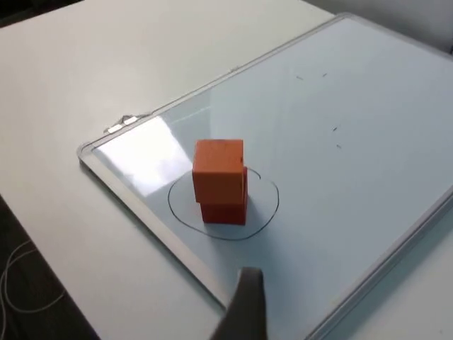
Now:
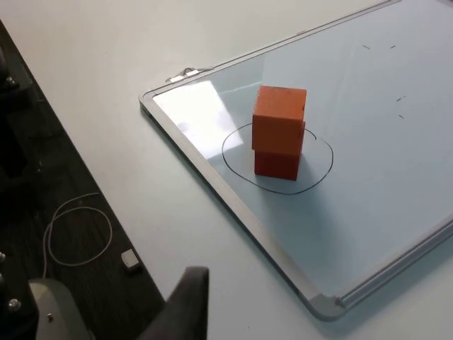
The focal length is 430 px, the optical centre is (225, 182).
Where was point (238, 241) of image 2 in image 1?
[193, 296]
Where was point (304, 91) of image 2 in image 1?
[241, 141]
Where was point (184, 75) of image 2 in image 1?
[122, 123]
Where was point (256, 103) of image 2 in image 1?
[195, 159]
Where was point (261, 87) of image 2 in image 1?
[198, 142]
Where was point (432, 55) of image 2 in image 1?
[362, 80]
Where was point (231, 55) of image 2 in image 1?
[170, 97]
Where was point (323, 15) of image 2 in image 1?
[256, 46]
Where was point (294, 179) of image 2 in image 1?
[243, 224]
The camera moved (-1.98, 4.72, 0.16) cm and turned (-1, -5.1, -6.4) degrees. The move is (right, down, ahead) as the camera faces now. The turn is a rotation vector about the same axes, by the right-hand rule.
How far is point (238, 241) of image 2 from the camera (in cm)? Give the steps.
In image 1: (193, 296)
Lens distortion: small
Corrected for the turn = (193, 296) rotated by (1, 5.1, 6.4) degrees = (219, 285)
Parallax in y = 285 - 241 = 44 px
Pixels from centre = 285 - 182 = 103 px
Depth = (focal length × move down - pixels from centre × move ahead) / parallax = (430 × 4.72 - 103 × 0.16) / 44 = (2029.6 - 16.48) / 44 = 2013.12 / 44 = 45.8 cm
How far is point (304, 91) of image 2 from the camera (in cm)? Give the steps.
In image 1: (241, 141)
Lens distortion: small
Corrected for the turn = (241, 141) rotated by (1, 5.1, 6.4) degrees = (284, 137)
Parallax in y = 137 - 91 = 46 px
Pixels from centre = 137 - 182 = -45 px
Depth = (focal length × move down - pixels from centre × move ahead) / parallax = (430 × 4.72 - (-45) × 0.16) / 46 = (2029.6 - (-7.2)) / 46 = 2036.8 / 46 = 44.3 cm
